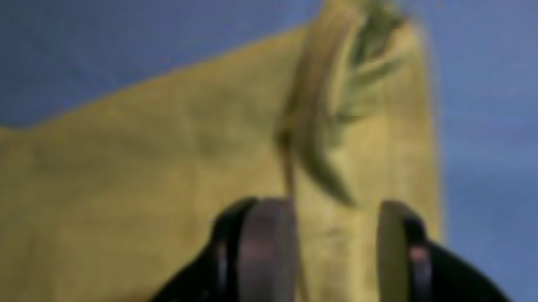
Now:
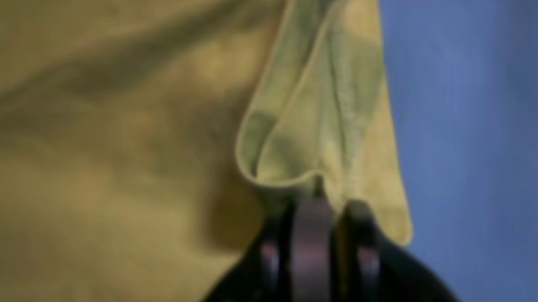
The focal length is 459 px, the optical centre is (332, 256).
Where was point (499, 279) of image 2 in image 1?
out of view
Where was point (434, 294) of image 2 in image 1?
on the gripper
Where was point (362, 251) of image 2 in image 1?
on the gripper
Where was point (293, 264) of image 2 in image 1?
on the gripper
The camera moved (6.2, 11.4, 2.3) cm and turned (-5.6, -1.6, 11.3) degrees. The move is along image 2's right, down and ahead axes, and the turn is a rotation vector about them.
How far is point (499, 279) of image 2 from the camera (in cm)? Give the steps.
Match in image 1: out of view, so can't triangulate
Estimated depth ≈ 14.1 cm
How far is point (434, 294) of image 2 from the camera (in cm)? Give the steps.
Match in image 1: it moves with the camera, so can't triangulate
Estimated depth ≈ 8.3 cm
